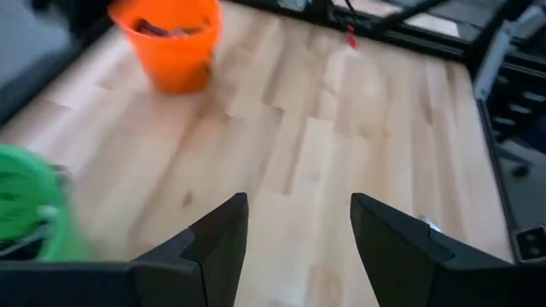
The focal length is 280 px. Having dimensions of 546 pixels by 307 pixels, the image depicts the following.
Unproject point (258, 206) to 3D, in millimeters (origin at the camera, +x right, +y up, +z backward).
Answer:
(-23, -67, -367)

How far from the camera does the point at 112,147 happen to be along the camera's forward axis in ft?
1.269

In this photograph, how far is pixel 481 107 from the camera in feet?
1.775

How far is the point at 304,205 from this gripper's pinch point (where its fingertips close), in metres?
0.273

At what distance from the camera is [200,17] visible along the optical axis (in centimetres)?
45.9

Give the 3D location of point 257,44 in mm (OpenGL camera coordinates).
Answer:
(-37, 225, -557)

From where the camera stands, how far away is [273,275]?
0.322 metres

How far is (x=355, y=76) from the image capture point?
1.781 ft

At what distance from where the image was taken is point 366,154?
1.441 feet

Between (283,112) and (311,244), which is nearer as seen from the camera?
(311,244)

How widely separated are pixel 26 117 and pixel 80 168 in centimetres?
12.8

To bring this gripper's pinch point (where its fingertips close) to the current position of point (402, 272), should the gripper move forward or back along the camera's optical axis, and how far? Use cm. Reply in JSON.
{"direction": "back", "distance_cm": 3.9}

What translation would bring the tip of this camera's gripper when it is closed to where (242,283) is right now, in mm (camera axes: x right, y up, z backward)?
(-47, -126, -204)

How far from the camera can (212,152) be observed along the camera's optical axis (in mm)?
404

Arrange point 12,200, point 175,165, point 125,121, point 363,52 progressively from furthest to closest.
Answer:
1. point 363,52
2. point 125,121
3. point 175,165
4. point 12,200

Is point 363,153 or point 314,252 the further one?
point 363,153

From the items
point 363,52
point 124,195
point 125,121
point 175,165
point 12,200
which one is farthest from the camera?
point 363,52

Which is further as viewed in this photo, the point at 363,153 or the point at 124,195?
the point at 363,153

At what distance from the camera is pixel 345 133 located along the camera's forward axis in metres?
0.458

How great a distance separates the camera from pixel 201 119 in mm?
434

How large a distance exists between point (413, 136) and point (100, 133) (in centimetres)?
49.8

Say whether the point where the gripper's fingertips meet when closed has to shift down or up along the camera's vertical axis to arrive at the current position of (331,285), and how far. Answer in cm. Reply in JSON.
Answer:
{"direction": "down", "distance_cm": 13.4}

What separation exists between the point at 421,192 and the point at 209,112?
35.0cm

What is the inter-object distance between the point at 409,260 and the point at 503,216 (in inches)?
18.25

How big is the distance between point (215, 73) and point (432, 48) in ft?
1.583

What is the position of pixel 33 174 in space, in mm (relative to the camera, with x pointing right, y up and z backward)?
(-202, -15, -228)

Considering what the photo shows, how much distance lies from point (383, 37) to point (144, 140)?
541 mm
